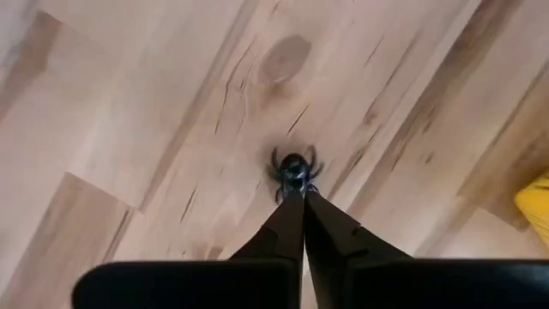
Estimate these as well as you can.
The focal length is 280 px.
[request] how far is the tiny black plastic spider at pixel column 292, row 168 in front of gripper along the direction its pointing
Tell me briefly.
[reply] Around 28 millimetres forward.
[request] Estimate the sideways and vertical offset of the tiny black plastic spider at pixel column 292, row 168 from the gripper's line of sight. Tell me briefly.
[reply] It needs 4 millimetres to the left and 2 millimetres up.
